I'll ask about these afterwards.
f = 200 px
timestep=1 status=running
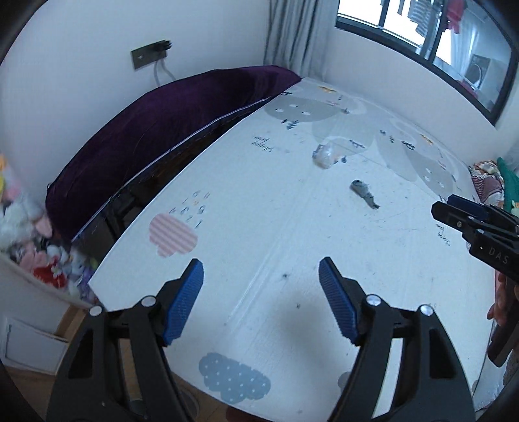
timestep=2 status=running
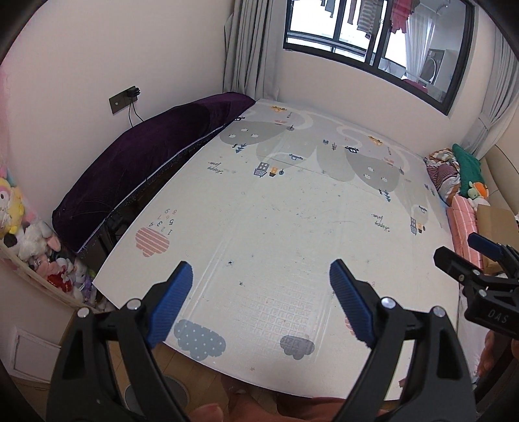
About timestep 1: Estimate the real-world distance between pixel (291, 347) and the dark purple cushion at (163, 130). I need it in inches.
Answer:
27.4
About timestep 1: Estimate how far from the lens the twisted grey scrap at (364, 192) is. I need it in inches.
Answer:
22.4
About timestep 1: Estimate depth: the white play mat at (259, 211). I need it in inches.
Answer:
20.8
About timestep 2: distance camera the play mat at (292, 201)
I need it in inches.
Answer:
31.4
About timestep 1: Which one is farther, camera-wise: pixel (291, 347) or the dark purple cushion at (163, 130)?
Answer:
dark purple cushion at (163, 130)
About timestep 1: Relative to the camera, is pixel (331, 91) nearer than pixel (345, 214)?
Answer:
nope
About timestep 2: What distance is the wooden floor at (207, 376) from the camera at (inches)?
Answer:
27.7
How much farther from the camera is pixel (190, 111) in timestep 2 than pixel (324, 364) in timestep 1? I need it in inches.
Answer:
25.1
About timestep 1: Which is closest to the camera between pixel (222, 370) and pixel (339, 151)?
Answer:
pixel (222, 370)
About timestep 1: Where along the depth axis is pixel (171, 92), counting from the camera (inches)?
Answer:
24.2
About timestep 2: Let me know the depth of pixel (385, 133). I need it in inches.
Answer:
52.5
